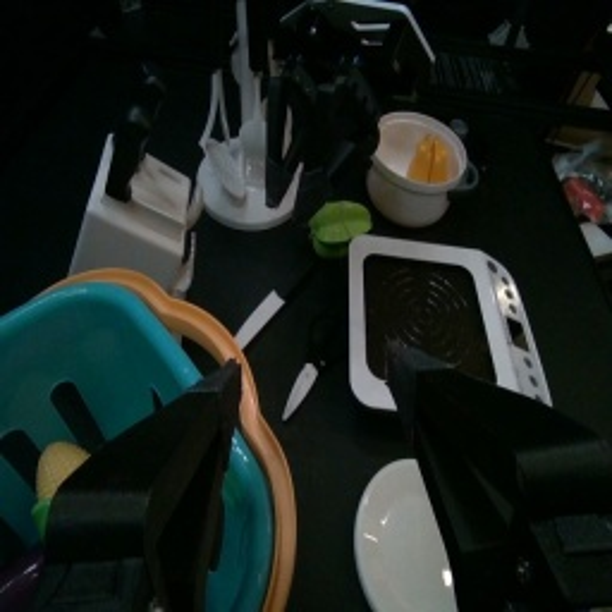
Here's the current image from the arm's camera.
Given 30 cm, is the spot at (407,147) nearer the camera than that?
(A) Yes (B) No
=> (B)
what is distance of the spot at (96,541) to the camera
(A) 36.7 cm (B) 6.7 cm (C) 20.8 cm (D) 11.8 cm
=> (B)
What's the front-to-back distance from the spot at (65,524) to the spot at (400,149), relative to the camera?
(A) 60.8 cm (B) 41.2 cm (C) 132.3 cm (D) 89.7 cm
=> (B)
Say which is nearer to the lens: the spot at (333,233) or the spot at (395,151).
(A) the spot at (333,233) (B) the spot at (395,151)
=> (A)
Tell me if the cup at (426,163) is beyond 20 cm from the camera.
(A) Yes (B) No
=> (A)
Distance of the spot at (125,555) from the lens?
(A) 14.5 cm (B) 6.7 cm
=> (B)
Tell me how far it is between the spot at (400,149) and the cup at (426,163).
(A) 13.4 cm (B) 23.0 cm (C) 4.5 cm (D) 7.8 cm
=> (C)
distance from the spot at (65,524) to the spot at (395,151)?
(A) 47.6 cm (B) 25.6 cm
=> (A)
